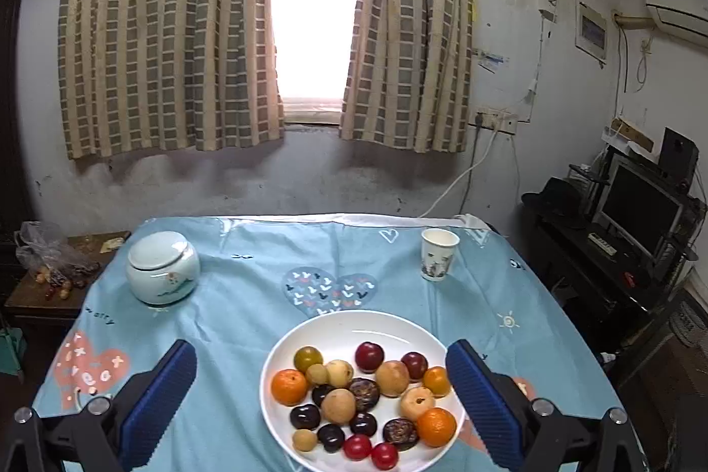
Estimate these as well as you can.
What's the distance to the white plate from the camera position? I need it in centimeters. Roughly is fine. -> 44 cm
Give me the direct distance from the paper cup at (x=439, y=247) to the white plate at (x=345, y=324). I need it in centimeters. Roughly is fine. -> 22 cm
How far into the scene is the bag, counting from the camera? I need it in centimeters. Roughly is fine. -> 80 cm
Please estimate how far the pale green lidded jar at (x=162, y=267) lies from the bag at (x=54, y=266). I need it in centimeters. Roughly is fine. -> 78 cm
